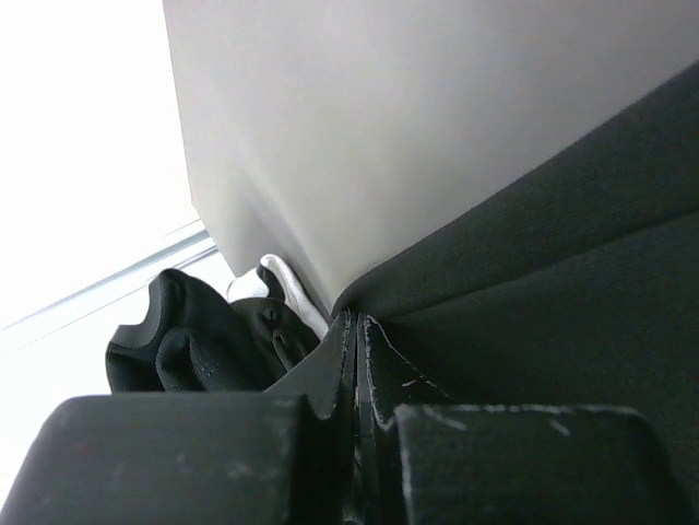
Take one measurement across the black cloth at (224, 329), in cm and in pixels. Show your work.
Real span: about 7.3 cm
Edge pixels: (117, 331), (309, 329)
Apparent span = sqrt((309 - 117)^2 + (331 - 329)^2) = 192 px
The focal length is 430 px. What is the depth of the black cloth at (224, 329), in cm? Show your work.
Depth = focal length * real span / apparent span = 430 * 7.3 / 192 = 16.3 cm
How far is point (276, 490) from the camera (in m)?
0.031
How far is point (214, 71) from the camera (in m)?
0.158
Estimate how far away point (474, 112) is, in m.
0.069
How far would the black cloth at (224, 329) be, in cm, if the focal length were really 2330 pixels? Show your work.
Depth = focal length * real span / apparent span = 2330 * 7.3 / 192 = 88.6 cm
